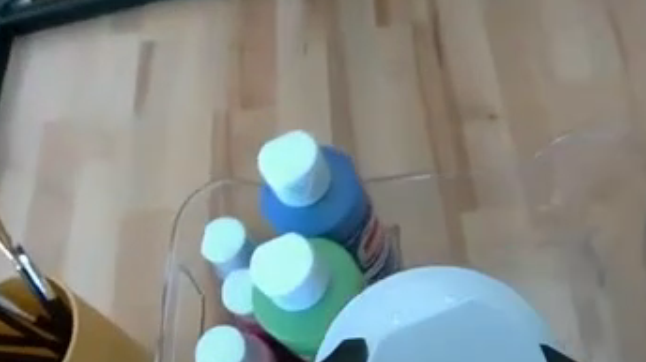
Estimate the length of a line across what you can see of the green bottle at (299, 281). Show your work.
True span ≈ 4.8 cm
Opposite edges: (266, 331), (329, 240)
Span in the image = √((329 - 266)² + (331 - 240)²) = 111 px
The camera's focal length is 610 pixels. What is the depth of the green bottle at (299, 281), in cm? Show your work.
Distance = focal length × true span / span in the image = 610 × 4.8 / 111 = 26.4 cm
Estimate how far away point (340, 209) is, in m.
0.28
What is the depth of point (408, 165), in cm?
44.7
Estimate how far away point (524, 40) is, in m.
0.47
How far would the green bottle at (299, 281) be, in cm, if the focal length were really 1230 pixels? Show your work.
Distance = focal length × true span / span in the image = 1230 × 4.8 / 111 = 53.2 cm
